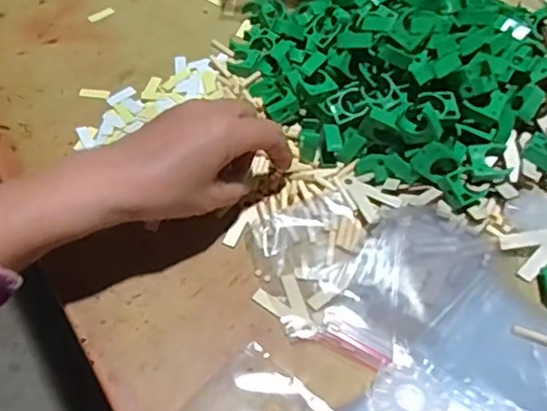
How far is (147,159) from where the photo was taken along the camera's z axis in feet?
1.140

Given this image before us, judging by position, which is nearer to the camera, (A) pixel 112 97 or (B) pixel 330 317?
(B) pixel 330 317

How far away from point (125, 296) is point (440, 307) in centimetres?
20.6

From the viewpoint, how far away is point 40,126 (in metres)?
0.473

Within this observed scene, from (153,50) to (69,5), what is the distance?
4.74 inches

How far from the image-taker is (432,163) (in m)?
0.458

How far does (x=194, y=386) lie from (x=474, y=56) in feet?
1.010

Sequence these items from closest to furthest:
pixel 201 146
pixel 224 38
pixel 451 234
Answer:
pixel 201 146
pixel 451 234
pixel 224 38

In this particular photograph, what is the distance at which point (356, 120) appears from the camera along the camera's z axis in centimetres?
46.9

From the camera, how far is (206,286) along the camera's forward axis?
41.4 centimetres

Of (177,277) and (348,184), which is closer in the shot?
(177,277)

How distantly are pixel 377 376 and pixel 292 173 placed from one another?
0.156m

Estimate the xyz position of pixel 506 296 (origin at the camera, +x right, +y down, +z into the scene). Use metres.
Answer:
(0.144, 0.057, 0.433)

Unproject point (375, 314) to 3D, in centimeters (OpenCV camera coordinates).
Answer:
(6.1, 6.9, 41.3)

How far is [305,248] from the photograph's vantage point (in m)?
0.434

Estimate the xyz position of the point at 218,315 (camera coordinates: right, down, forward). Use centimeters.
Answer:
(-3.9, 7.3, 40.3)

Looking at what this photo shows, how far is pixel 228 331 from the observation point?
397 millimetres

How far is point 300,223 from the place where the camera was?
444 millimetres

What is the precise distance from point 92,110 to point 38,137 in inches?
2.11

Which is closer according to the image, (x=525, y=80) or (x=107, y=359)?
(x=107, y=359)

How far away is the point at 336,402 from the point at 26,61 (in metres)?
0.398

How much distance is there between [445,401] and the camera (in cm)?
37.7

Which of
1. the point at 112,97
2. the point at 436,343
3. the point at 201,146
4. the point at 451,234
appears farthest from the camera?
the point at 112,97
